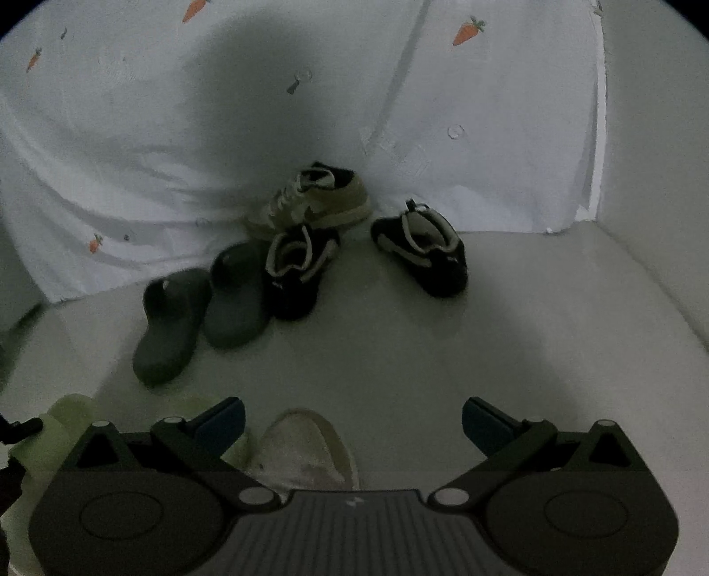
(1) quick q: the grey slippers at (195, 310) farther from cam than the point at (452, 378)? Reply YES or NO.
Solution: YES
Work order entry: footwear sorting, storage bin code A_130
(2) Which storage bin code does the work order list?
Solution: The work order lists bin code A_130.
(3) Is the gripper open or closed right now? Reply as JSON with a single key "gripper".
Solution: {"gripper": "open"}
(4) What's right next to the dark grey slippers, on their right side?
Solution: a black shoe with light trim
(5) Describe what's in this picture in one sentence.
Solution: A dark gripper faces several shoes and slippers on a pale floor, with a white curtain printed with carrots hanging behind them.
